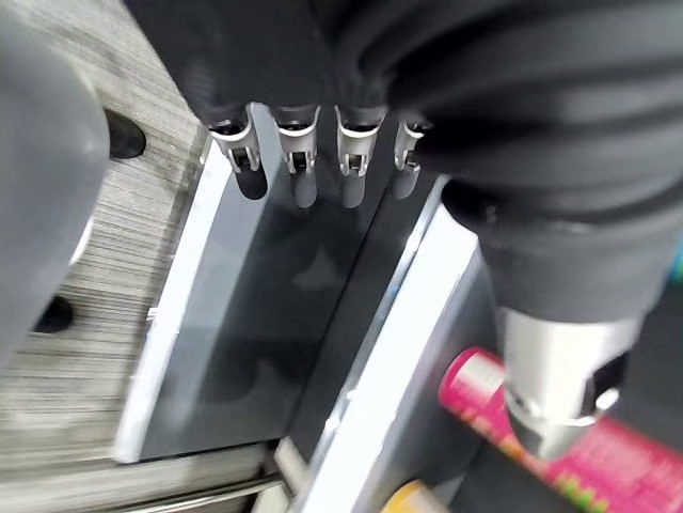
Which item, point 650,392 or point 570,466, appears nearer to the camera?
point 570,466

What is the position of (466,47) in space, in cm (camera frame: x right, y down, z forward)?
(1.4, -2.7, 3.9)

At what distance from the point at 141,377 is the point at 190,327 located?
0.347 feet

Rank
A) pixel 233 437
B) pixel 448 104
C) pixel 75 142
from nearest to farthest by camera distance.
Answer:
pixel 448 104 < pixel 75 142 < pixel 233 437

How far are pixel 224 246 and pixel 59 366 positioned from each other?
0.360m

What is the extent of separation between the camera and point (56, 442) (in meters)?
0.582

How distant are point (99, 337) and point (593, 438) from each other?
0.676 metres

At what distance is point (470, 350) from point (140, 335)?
1.880 ft

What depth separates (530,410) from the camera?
2.57 inches

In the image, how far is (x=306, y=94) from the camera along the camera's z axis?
77mm

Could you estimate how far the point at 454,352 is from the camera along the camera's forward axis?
0.295 m

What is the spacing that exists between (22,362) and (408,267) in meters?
0.626

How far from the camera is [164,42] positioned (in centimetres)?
6.0

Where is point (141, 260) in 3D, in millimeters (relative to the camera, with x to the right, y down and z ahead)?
(-348, -26, 562)

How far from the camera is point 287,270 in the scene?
21.72 inches

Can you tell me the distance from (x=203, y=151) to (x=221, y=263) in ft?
0.702

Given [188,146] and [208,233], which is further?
[188,146]

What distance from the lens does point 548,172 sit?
0.040 metres

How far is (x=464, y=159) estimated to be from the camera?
4.8 centimetres

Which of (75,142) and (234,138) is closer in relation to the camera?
(234,138)

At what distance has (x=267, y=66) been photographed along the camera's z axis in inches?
2.59

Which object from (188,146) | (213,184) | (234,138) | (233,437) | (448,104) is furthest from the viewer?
(233,437)

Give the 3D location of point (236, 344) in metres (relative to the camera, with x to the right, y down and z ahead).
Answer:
(-0.183, 0.112, 0.544)
